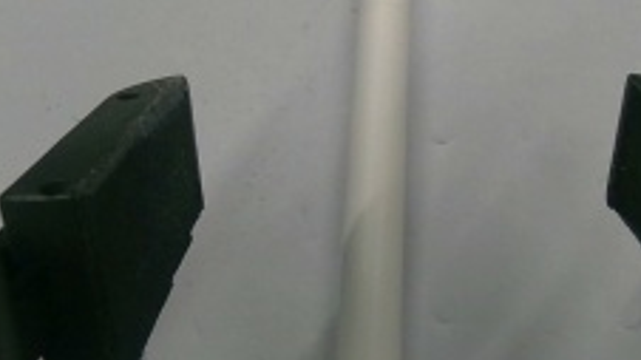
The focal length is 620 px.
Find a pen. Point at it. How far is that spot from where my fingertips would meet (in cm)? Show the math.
Where the fingertips would meet: at (402, 130), depth ~ 10.8 cm
Pen: at (375, 199), depth ~ 13.8 cm
Forward = object depth - fingertip depth = 13.8 - 10.8 = 3.0 cm
Right of the fingertips ~ -0.5 cm
Down from the fingertips ~ 1.4 cm
Straight-line distance = sqrt(forward**2 + right**2 + down**2) = sqrt(3.0**2 + (-0.5)**2 + 1.4**2) = 3.3 cm
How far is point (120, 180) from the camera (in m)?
0.081
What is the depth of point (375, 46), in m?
0.150
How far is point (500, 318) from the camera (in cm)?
12.6
